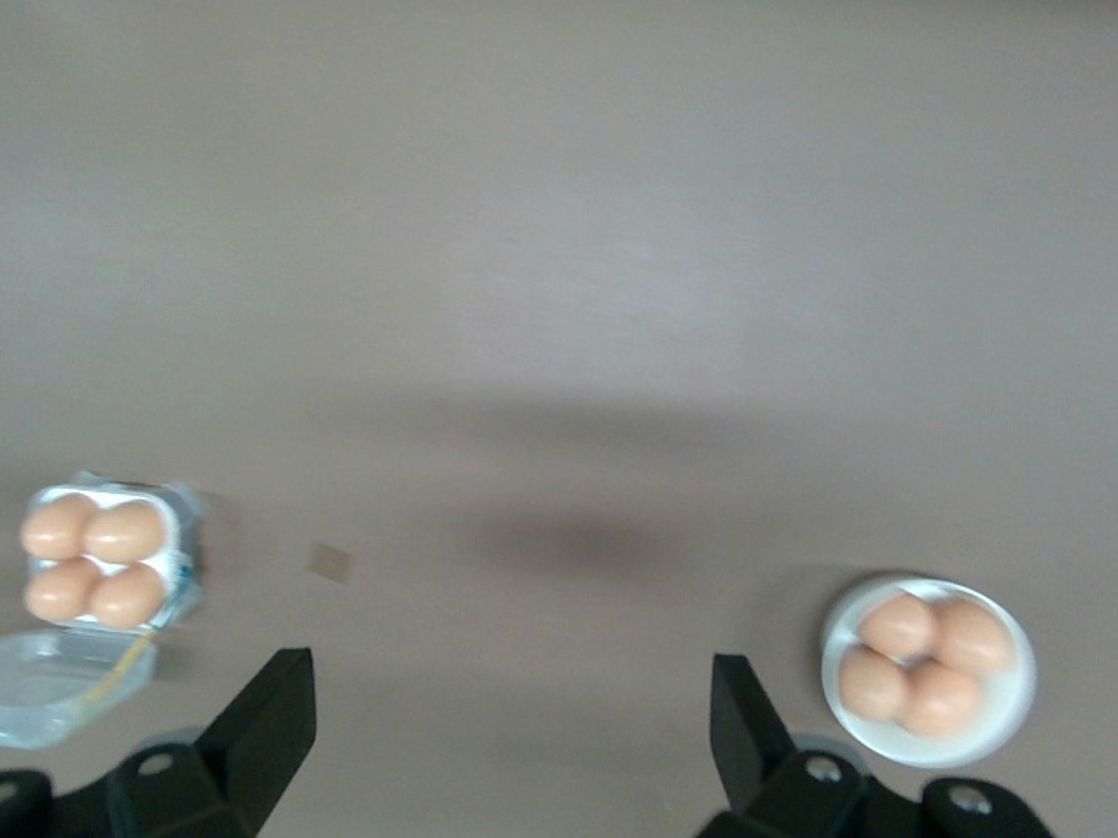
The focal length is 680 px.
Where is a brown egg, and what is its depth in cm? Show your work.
Location: (53, 531)
Opposite edges: (44, 557), (68, 495)
Span in pixels = sqrt((68 - 44)^2 + (557 - 495)^2) = 66 px
Real span: about 4.2 cm
Depth = focal length * real span / span in pixels = 680 * 4.2 / 66 = 43.3 cm
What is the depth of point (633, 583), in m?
0.47
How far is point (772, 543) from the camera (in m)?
0.46
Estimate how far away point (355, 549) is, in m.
0.48
